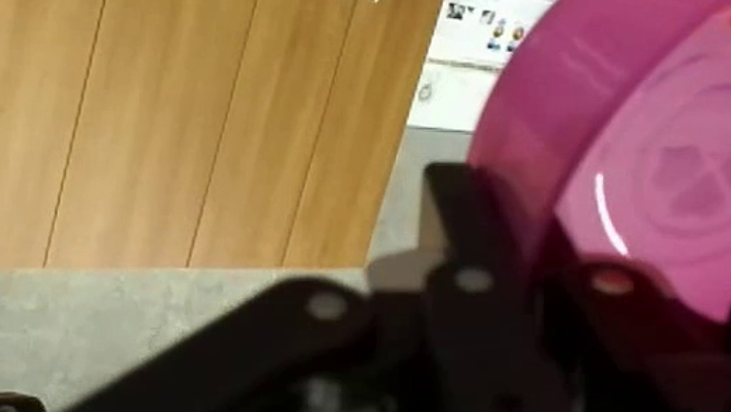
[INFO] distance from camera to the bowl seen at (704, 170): 0.21 m.
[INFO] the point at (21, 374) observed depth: 2.92 m.
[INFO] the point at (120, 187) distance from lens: 2.54 m.
